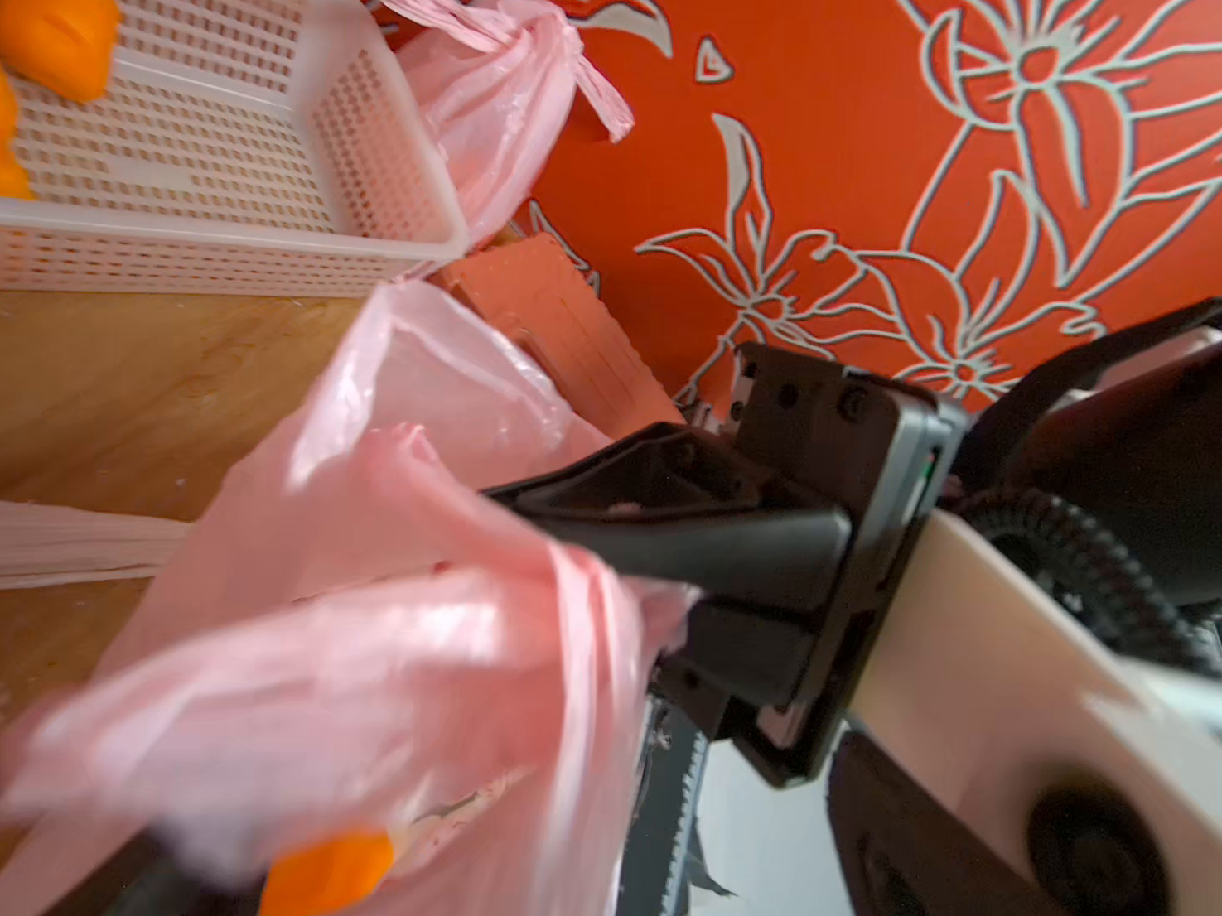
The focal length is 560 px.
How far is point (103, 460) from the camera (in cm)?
31.1
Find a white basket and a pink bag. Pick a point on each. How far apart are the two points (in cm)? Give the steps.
White basket: at (249, 171), depth ≈ 45.2 cm
Pink bag: at (498, 64), depth ≈ 44.5 cm
Gap across the image ≈ 21.6 cm
Depth gap = 45.2 - 44.5 = 0.7 cm
Distance = sqrt(gap across the image^2 + depth gap^2) = sqrt(21.6^2 + 0.7^2) = 21.6 cm
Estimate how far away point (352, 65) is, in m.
0.486
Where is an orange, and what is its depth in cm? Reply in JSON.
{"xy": [56, 12], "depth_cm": 33.2}
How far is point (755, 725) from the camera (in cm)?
15.8
